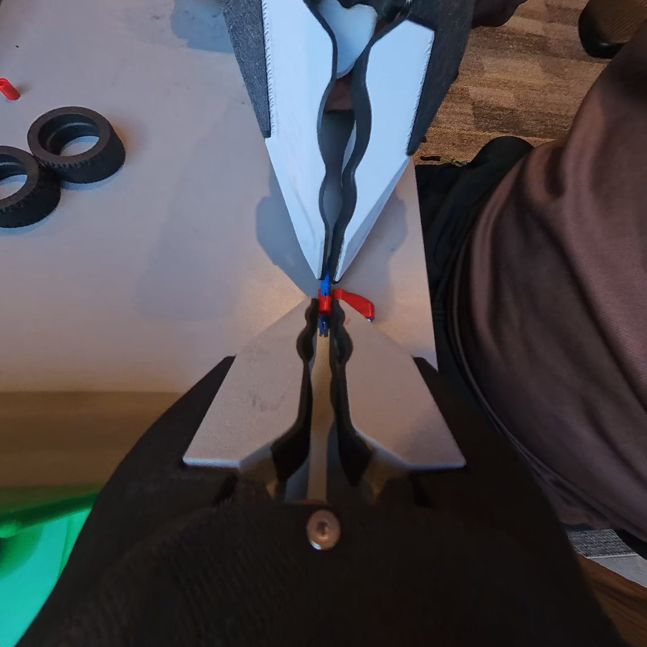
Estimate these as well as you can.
How far is the tiny red tube at (6, 88) from the point at (102, 313)?
=> 15.8 centimeters
distance from camera to the tiny red tube at (6, 88)?
=> 17.7 centimeters
Is the point at (102, 313) farther from the camera than the point at (116, 4), or is it the other way around?
=> The point at (116, 4)
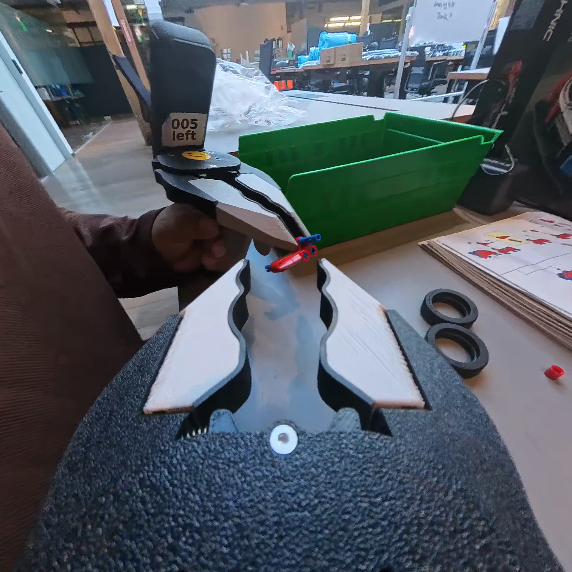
How far is the point at (115, 198) from the green bin at (371, 179)?
=> 293.8 centimeters
distance from camera to the point at (564, 508)?
=> 12.7 centimeters
Is the green bin at (371, 179) farther from the camera than the point at (487, 2), or is it the other way around?
=> The point at (487, 2)
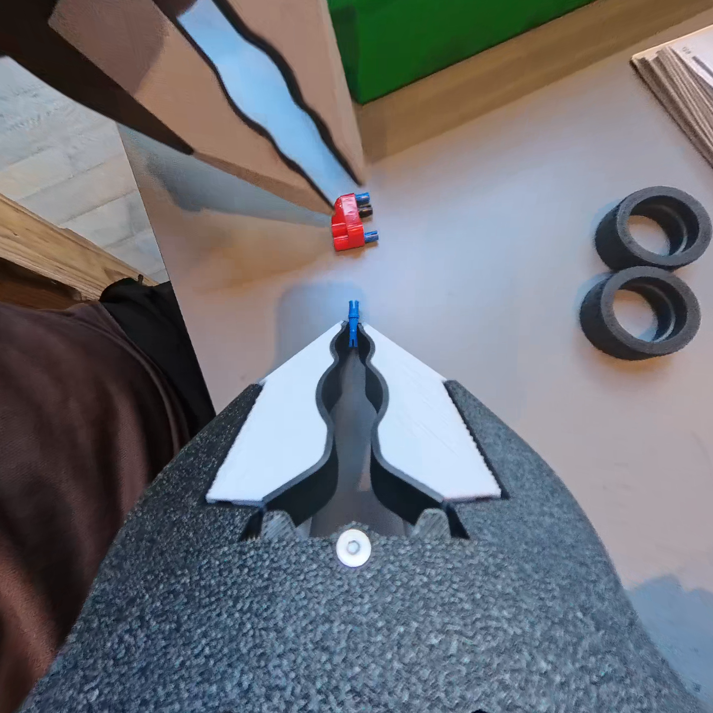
How far is the grey table at (482, 316) from the green bin at (424, 42)?
=> 15.3 centimeters
distance from camera to the grey table at (482, 316)?
=> 15.3 centimeters
Is the green bin at (424, 42) farther from the camera than the point at (280, 639), or is it the other way around?
=> The green bin at (424, 42)
